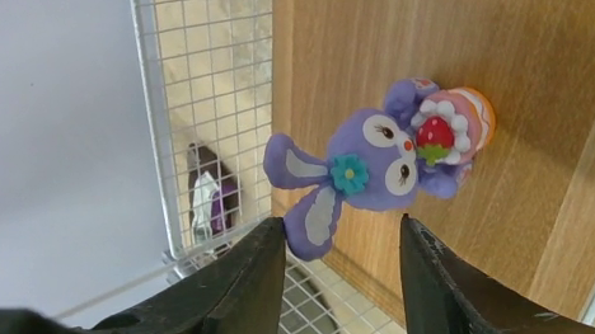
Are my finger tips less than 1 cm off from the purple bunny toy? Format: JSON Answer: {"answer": false}
